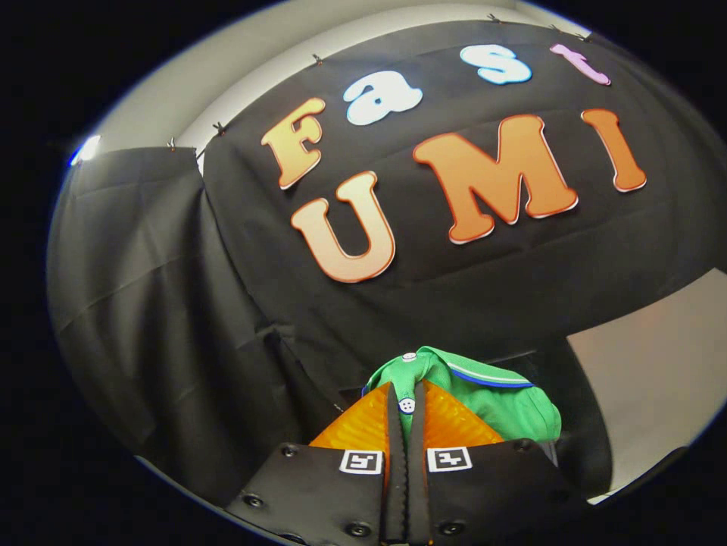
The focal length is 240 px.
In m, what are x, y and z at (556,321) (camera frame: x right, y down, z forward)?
(0.551, 0.165, 0.528)

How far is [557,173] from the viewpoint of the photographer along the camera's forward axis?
414mm

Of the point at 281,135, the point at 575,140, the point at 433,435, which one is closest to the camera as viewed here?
the point at 433,435

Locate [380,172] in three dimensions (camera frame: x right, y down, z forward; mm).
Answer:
(35, -299, 586)

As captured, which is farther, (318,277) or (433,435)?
(318,277)

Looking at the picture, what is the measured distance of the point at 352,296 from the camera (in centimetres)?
73.8

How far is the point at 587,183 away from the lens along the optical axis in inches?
15.14

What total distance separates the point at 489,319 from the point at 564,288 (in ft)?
0.80

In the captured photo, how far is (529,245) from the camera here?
20.03 inches

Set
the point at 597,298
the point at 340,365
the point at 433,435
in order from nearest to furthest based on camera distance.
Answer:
the point at 433,435 < the point at 597,298 < the point at 340,365

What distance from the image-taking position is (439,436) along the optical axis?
82 mm

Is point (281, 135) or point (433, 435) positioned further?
point (281, 135)

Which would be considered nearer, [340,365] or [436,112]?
[436,112]

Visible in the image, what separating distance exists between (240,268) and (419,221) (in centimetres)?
64.0

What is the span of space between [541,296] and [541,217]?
0.814 ft

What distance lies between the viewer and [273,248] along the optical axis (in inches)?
31.34

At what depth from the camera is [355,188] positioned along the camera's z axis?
62.4 cm

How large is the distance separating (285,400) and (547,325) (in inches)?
35.66

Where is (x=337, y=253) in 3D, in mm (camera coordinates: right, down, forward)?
(-77, -64, 709)

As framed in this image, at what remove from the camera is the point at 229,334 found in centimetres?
73.0

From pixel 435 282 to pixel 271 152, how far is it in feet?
2.35

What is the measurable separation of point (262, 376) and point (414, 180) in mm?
850

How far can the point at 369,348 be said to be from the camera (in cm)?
77.7
